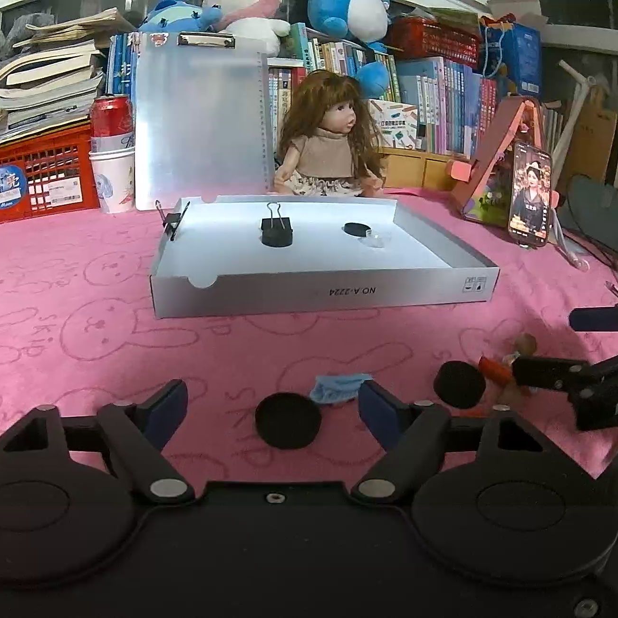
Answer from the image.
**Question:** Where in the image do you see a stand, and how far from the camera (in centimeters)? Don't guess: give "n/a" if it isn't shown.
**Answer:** 488,162, 48 cm

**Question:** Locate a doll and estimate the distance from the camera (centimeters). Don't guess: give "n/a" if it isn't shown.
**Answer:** 332,142, 54 cm

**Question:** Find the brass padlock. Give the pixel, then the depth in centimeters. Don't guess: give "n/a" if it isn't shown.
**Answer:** n/a

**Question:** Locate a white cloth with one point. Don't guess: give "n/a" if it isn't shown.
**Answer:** n/a

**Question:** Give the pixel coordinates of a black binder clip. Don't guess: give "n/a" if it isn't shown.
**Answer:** 277,226

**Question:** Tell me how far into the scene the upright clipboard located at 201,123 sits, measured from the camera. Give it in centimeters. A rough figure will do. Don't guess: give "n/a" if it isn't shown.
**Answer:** Roughly 51 cm.

